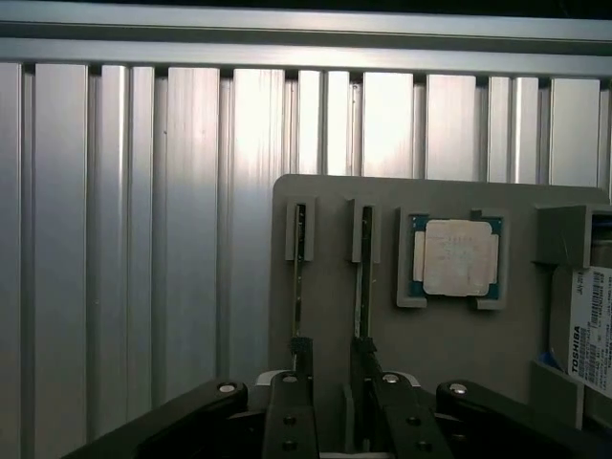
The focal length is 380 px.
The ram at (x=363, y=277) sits 20.5cm from the camera.
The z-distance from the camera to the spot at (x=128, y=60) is 22.7cm.
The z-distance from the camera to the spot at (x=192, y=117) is 22.9cm.
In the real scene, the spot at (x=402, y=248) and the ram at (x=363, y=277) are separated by 3.0cm, point to point.
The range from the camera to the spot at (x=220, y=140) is 23.2cm.
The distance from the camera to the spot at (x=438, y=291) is 21.3cm.
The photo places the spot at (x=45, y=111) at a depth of 22.6cm.
